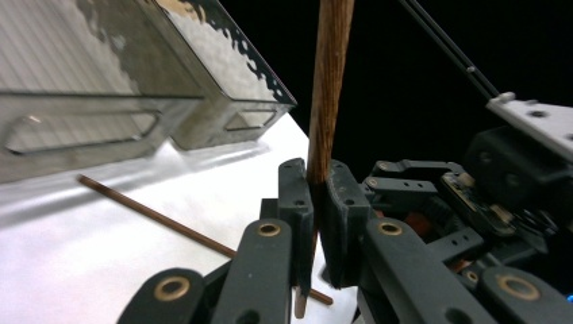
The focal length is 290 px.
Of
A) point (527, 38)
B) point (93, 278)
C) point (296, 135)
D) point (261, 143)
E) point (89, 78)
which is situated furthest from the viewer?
point (527, 38)

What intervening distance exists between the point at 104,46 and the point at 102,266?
21.1cm

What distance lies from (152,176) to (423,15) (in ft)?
3.453

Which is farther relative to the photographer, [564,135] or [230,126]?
[230,126]

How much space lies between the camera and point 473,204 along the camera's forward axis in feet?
0.569

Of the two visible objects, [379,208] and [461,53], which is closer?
[379,208]

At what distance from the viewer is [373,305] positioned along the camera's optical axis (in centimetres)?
6.9

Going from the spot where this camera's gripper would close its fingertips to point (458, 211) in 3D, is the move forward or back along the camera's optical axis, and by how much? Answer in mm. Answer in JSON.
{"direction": "forward", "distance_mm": 65}

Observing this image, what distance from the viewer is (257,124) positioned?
0.351 meters

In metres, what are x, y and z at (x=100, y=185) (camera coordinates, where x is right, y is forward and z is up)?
(-0.128, 0.200, -0.016)

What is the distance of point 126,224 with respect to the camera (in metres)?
0.200

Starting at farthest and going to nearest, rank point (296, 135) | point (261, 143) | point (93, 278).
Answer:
point (296, 135) > point (261, 143) > point (93, 278)

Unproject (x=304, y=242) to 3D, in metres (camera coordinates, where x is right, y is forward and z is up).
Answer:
(0.005, 0.079, -0.022)

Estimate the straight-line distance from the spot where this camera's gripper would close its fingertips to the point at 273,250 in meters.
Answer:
0.052

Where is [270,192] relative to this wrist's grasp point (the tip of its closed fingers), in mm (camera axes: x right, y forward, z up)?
(-28, 241, -29)

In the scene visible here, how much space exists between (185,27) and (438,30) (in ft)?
2.845

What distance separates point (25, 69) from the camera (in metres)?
0.215

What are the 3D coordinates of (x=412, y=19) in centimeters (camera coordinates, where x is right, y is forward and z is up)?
(42.8, 98.6, 48.3)

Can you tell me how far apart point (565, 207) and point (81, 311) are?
262 millimetres

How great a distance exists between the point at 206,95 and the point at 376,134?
928 millimetres

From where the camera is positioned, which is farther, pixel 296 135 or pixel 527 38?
pixel 527 38

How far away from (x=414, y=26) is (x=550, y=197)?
1004 mm

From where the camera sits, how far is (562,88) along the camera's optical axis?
86.1cm

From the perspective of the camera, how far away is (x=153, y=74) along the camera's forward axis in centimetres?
25.2

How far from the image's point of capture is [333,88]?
0.078 meters

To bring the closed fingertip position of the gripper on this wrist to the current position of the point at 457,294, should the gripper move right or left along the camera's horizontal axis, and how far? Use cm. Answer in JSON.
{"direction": "right", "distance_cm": 2.0}

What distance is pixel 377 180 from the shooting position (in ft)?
0.606
